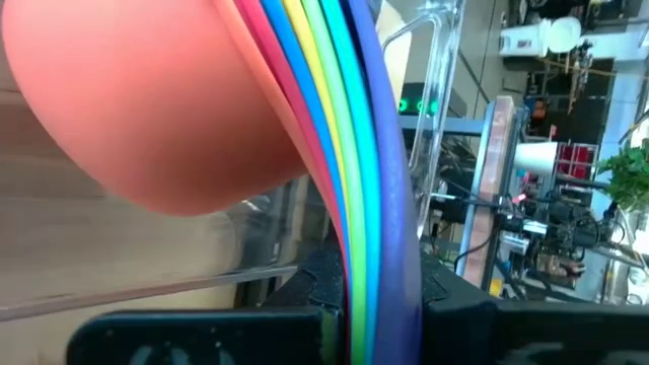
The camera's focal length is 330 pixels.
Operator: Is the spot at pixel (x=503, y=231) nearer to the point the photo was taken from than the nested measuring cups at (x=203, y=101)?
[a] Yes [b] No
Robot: [b] No
